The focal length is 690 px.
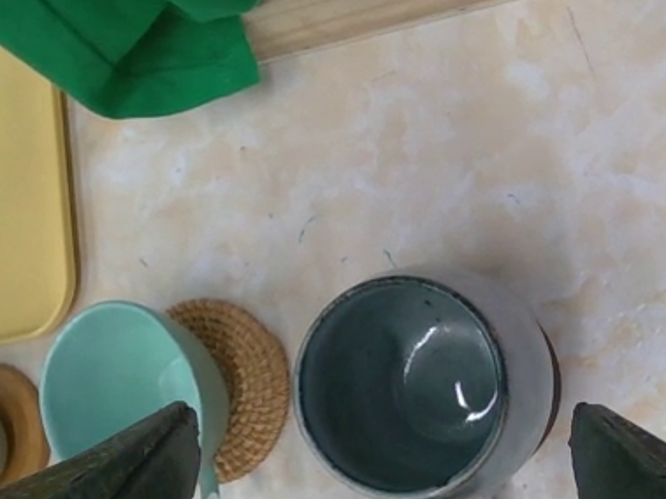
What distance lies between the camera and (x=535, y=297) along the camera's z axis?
31.2cm

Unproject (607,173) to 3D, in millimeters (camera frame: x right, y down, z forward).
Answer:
(125, -35, 308)

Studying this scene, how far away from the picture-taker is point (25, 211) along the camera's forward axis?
443mm

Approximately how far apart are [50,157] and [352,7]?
0.697 feet

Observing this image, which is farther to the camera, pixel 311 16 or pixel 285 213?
pixel 285 213

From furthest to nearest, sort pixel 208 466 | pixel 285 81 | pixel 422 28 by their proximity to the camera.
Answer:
pixel 285 81 > pixel 422 28 > pixel 208 466

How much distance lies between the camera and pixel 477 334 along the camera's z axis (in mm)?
308

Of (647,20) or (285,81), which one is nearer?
(647,20)

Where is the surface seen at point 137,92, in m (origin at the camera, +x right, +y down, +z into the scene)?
(-0.090, -0.072, 0.340)

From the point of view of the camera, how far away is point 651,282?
29.3cm

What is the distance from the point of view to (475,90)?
0.34 meters

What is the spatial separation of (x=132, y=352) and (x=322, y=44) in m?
0.19

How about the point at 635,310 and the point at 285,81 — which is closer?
the point at 635,310

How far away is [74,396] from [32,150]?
0.18m

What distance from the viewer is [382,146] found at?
35.6cm

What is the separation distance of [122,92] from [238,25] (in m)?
0.06

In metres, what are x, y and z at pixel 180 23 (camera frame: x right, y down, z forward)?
(-0.070, -0.104, 0.338)

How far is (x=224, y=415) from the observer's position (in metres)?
0.33

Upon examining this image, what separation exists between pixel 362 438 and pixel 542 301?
105 millimetres

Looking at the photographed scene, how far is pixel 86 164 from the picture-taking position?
0.43m

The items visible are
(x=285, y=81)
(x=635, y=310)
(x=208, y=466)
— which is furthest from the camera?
(x=285, y=81)

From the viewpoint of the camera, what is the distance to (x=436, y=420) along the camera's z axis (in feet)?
1.01

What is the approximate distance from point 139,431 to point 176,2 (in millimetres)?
208
